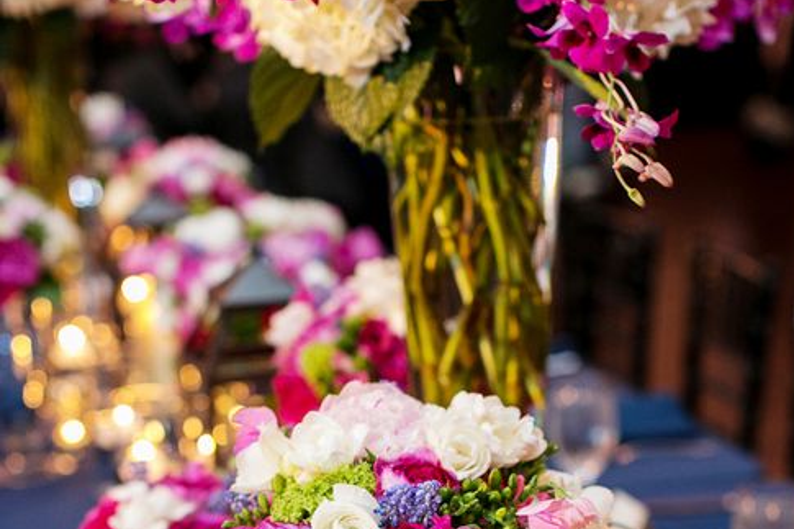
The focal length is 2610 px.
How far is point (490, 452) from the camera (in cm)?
155.8
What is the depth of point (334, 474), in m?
1.574
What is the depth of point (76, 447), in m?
3.082
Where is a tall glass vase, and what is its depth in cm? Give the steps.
Position in the image: (477, 231)
Edges: (473, 388), (480, 84)
Apparent size = √((480 - 473)² + (388 - 84)²) = 304 px
True size ≈ 22.9 cm
Depth = focal length × true size / apparent size = 2610 × 22.9 / 304 = 196.6 cm
